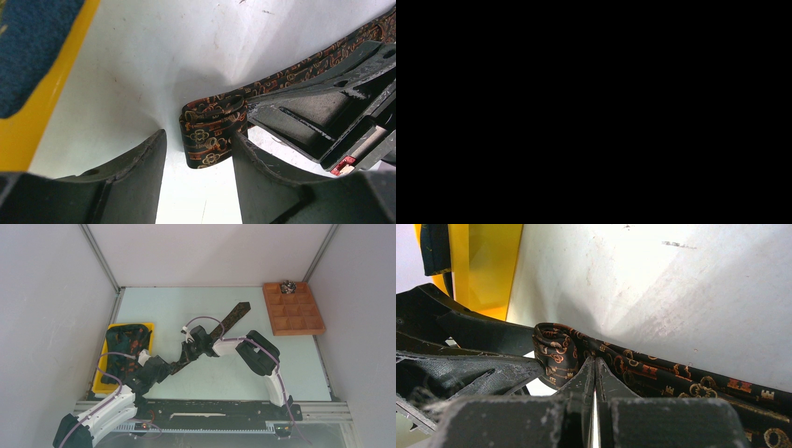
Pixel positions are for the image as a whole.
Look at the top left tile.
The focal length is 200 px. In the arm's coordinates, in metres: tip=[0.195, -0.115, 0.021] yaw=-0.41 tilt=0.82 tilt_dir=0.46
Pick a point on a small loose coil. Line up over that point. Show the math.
Small loose coil: at (210, 130)
Going straight down, the gripper lands at: (196, 136)
Error right in the image: about 0.006 m
Error up in the image: about 0.006 m
Image right, in the arm's axes = (cos(yaw), sin(yaw)) = (cos(-0.41), sin(-0.41)) = (0.917, -0.399)
Image up, in the arm's axes = (-sin(yaw), cos(yaw)) = (0.399, 0.917)
Move = error right * image right + error up * image up = 0.006 * (0.917, -0.399) + 0.006 * (0.399, 0.917) = (0.008, 0.003) m
Target = tip + move = (0.195, -0.115) + (0.008, 0.003) = (0.203, -0.112) m
Length of the move = sqrt(0.008^2 + 0.003^2) = 0.009 m
Lined up to begin with (within 0.02 m)? 0.009 < 0.02, so yes
